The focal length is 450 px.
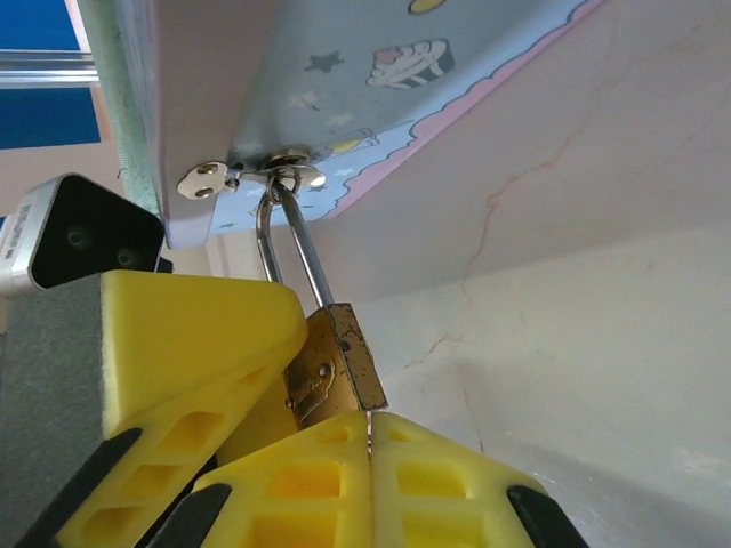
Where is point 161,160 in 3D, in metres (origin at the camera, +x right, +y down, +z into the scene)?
(-0.044, -0.025, 0.098)

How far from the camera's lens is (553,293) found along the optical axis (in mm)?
102

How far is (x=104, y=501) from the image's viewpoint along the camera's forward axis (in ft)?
0.25

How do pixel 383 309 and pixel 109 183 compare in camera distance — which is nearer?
pixel 383 309

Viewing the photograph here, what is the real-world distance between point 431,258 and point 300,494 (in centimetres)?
8.8

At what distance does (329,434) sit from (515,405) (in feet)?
0.20

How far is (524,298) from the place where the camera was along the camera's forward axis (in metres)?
0.11

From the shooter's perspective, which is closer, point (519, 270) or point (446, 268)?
point (519, 270)

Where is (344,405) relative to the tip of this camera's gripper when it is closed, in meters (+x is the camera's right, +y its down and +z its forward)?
(-0.005, -0.005, 0.002)

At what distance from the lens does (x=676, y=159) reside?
73mm

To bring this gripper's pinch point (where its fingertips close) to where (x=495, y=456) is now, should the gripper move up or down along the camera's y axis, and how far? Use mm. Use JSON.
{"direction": "down", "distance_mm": 21}

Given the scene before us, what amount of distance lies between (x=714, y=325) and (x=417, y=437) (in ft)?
0.17

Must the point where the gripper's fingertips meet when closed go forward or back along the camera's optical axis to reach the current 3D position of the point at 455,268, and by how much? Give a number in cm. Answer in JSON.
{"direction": "forward", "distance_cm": 4.0}

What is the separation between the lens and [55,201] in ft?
0.47

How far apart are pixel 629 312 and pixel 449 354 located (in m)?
0.07

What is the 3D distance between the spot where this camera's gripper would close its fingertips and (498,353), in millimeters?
48

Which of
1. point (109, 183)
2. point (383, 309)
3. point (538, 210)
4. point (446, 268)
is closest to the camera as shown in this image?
point (538, 210)

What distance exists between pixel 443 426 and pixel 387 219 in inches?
3.02

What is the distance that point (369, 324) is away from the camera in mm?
200

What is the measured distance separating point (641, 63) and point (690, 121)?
13 millimetres

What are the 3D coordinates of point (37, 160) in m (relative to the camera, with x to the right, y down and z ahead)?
(-0.527, -0.184, 0.718)

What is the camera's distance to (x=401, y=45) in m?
0.08

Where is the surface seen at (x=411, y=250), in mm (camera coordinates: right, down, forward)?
(17, -8, 155)

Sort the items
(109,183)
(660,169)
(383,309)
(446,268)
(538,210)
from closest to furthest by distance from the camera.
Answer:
1. (660,169)
2. (538,210)
3. (446,268)
4. (383,309)
5. (109,183)

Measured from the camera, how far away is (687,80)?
7.0 centimetres

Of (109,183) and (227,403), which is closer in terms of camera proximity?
(227,403)

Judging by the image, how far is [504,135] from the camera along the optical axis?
106mm
